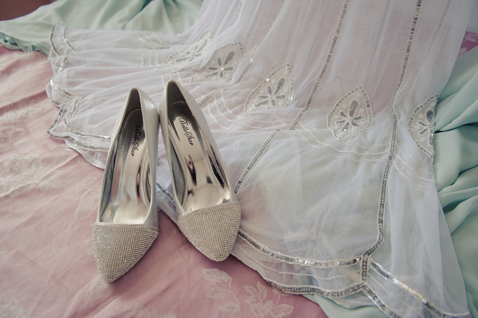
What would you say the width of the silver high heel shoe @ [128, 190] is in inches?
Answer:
2.5 in
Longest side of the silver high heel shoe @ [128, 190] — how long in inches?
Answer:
8.9 in
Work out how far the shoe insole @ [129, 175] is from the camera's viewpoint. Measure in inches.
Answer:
15.9 in
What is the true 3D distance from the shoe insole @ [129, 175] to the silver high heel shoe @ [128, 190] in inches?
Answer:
0.9 in
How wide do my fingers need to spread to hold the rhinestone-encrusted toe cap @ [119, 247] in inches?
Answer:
2.5 in
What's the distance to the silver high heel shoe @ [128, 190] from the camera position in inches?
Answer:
15.4 in
